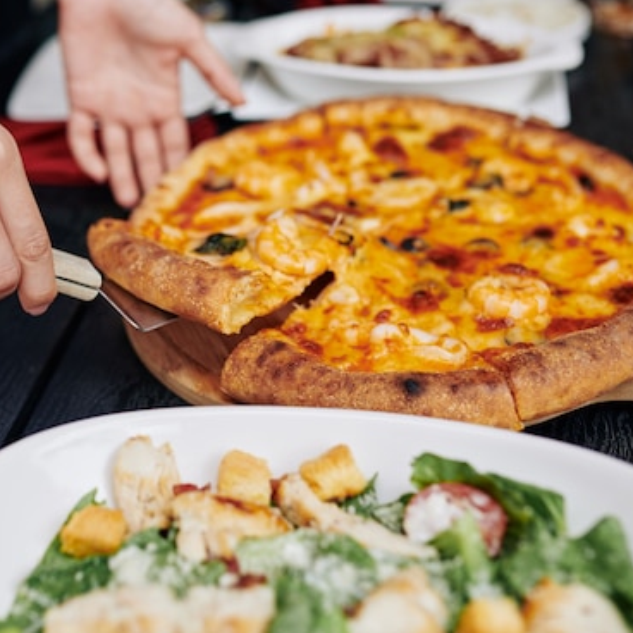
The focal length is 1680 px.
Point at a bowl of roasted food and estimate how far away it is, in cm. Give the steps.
Location: (399, 57)
Endpoints: (241, 47), (578, 64)
Size in the image = √((578 − 241)² + (64 − 47)²) = 337 px
True size ≈ 25.0 cm
Distance = focal length × true size / size in the image = 1680 × 25.0 / 337 = 124.6 cm
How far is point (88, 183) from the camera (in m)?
1.186
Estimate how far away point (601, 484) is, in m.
0.736
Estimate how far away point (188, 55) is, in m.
1.158
